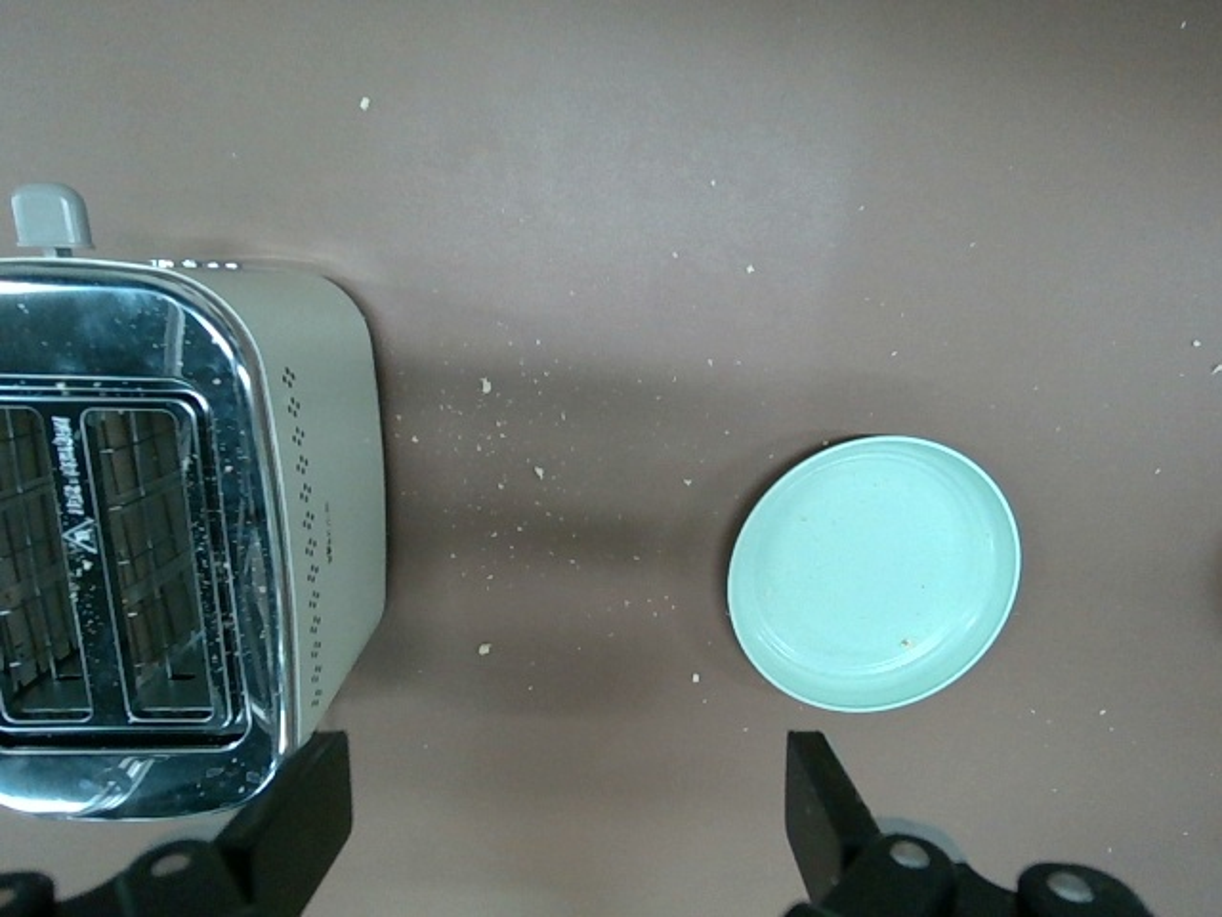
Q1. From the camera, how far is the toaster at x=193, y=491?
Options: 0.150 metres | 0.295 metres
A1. 0.295 metres

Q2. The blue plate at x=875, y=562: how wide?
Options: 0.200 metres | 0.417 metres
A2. 0.200 metres

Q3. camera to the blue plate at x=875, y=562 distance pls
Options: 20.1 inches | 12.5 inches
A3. 20.1 inches

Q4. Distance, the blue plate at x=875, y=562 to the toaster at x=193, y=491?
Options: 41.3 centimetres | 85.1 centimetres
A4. 41.3 centimetres

